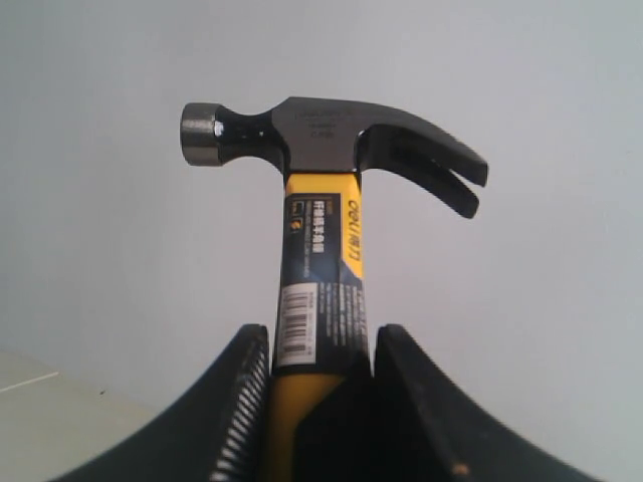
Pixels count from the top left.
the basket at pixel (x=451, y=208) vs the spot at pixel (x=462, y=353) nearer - no basket in this image
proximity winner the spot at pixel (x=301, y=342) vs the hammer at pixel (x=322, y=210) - the spot at pixel (x=301, y=342)
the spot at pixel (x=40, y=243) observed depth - 0.784 m
